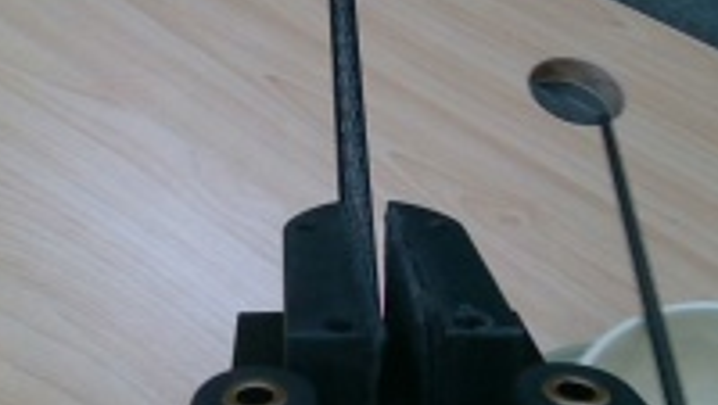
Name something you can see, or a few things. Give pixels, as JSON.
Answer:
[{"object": "thin black stick", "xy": [342, 34]}]

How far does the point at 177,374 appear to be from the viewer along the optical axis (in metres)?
0.286

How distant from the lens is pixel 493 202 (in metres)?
0.358

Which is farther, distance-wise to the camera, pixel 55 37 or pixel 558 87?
pixel 558 87

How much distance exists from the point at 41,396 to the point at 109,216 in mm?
83

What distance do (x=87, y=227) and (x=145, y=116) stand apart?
68mm

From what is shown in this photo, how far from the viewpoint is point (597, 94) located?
0.429 meters

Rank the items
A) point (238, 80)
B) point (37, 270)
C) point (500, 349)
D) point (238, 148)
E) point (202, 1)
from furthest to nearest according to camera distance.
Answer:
point (202, 1), point (238, 80), point (238, 148), point (37, 270), point (500, 349)

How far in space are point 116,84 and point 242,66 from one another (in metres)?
0.063

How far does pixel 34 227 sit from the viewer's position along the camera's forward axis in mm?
317

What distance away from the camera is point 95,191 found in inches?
13.06

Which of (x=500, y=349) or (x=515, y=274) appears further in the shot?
(x=515, y=274)

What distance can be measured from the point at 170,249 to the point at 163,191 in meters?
0.031

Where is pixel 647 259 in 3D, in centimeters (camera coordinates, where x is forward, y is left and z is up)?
(34.9, -12.5, -2.5)

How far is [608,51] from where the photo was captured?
1.422 feet

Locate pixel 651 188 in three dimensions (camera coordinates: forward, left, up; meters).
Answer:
(0.376, -0.136, 0.007)

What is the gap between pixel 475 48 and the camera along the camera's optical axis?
1.384 feet

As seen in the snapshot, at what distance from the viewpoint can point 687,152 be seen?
1.290ft
